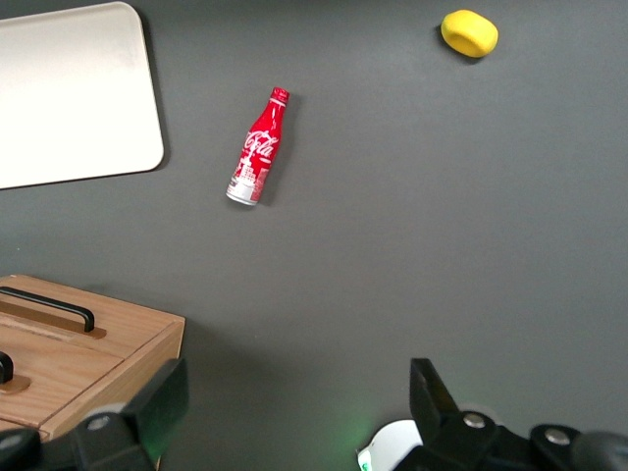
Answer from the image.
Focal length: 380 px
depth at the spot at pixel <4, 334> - 506 millimetres
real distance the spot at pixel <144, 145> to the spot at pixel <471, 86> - 550 millimetres
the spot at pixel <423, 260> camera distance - 647 millimetres
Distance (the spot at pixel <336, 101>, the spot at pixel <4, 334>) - 584 millimetres
